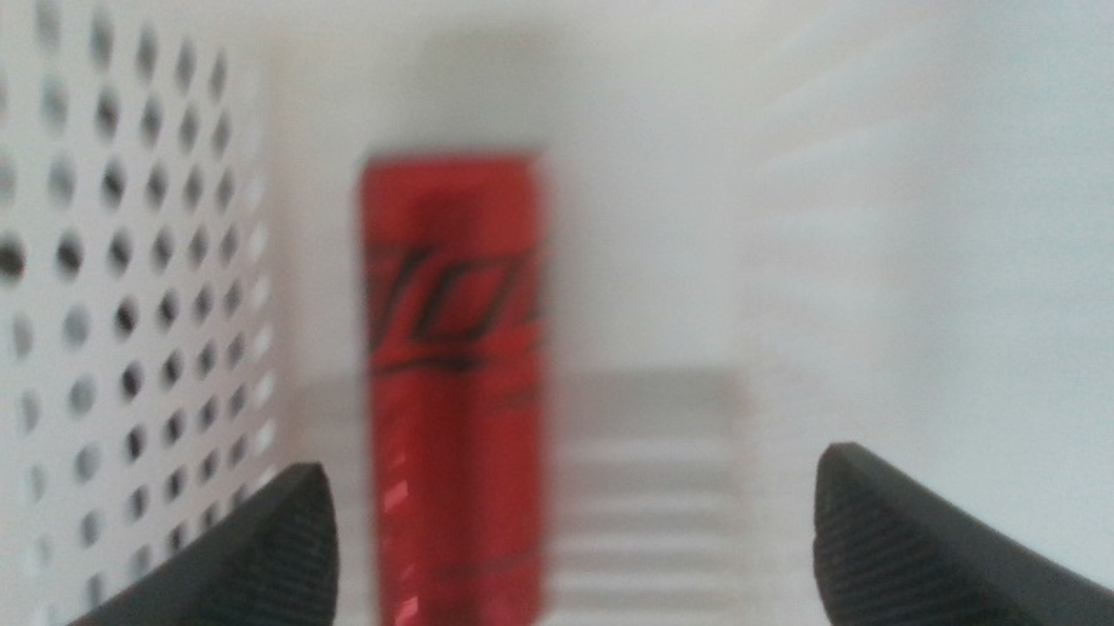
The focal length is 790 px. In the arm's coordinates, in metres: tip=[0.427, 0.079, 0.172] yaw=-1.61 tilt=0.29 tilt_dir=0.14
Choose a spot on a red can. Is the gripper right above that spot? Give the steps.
Red can: pixel (449, 376)
Where the gripper would land: (595, 381)
Gap right in the picture ≈ -0.035 m
Gap up in the picture ≈ 0.011 m
Picture right, in the arm's axes = (cos(yaw), sin(yaw)) = (cos(-1.61), sin(-1.61)) = (-0.039, -0.999)
Picture up, in the arm's axes = (-sin(yaw), cos(yaw)) = (0.999, -0.039)
Move = gap right × picture right + gap up × picture up = -0.035 × (-0.039, -0.999) + 0.011 × (0.999, -0.039) = (0.012, 0.035) m
Goal = tip + move = (0.427, 0.079) + (0.012, 0.035) = (0.439, 0.114) m
Distance to move = √(0.012² + 0.035²) = 0.037 m
Lined up (within 0.02 m)? 0.037 ≥ 0.02, so no
